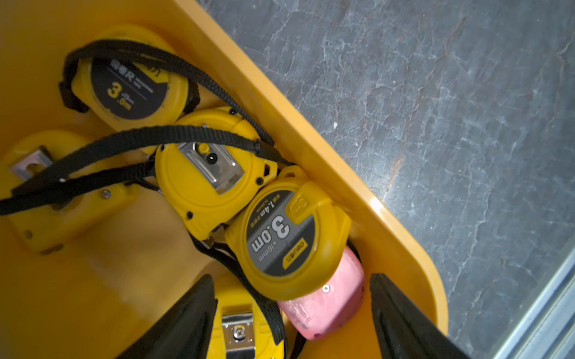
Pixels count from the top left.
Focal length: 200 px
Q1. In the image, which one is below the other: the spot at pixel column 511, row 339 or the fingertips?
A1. the spot at pixel column 511, row 339

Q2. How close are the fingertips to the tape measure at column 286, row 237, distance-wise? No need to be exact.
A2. 2 centimetres

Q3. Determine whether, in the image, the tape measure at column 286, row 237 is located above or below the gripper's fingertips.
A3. above

